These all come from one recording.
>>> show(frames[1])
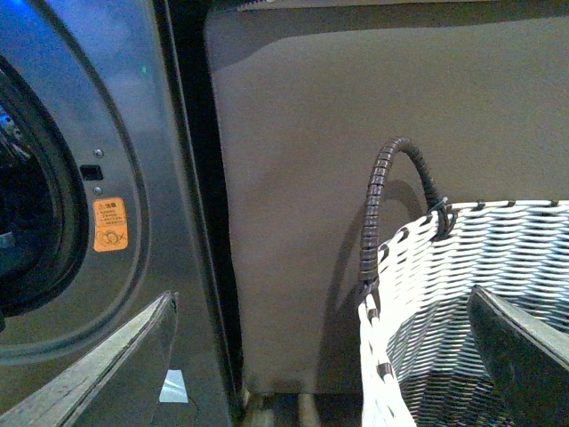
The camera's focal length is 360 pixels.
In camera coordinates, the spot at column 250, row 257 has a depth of 0.39 m.
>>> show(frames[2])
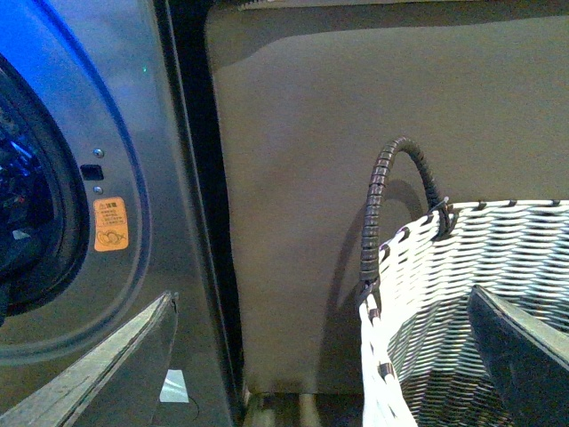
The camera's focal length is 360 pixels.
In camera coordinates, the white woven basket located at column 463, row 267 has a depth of 0.37 m.
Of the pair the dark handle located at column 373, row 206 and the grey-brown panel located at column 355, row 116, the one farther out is the grey-brown panel.
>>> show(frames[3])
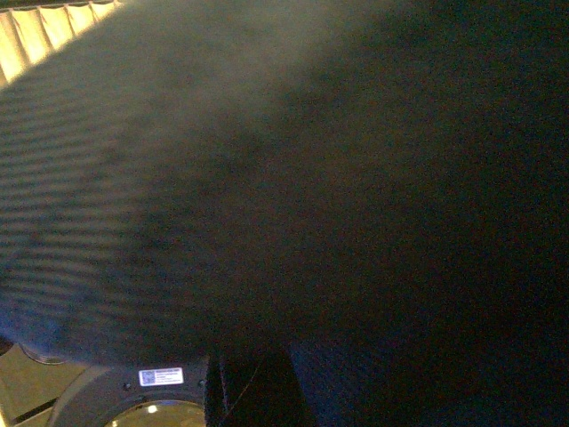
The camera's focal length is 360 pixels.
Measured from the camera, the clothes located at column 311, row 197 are 0.06 m away.
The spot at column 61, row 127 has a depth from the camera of 0.06 m.
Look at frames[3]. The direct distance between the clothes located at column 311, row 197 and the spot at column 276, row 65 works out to 0.02 m.
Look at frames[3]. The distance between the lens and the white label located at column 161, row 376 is 0.54 m.
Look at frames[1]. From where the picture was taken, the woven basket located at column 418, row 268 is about 0.34 m away.
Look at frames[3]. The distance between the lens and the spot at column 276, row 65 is 0.06 m.
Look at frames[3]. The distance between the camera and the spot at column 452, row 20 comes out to 0.05 m.
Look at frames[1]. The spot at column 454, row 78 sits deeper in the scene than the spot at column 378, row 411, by 0.12 m.
